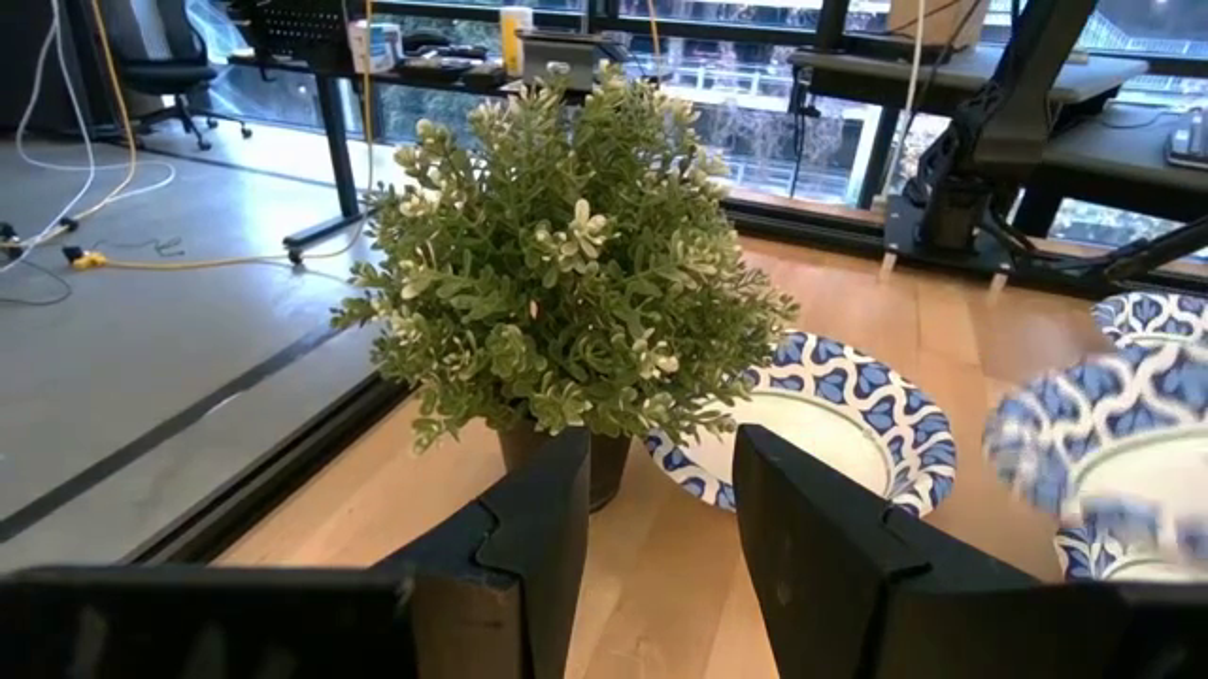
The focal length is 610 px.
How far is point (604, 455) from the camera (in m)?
0.31
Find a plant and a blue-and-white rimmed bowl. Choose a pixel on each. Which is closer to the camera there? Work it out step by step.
Plant: pixel (572, 308), depth ≈ 23.7 cm
Blue-and-white rimmed bowl: pixel (840, 406), depth ≈ 43.2 cm
Compare the depths: 23.7 < 43.2
Answer: plant
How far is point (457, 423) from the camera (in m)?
0.24
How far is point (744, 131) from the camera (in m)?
2.90
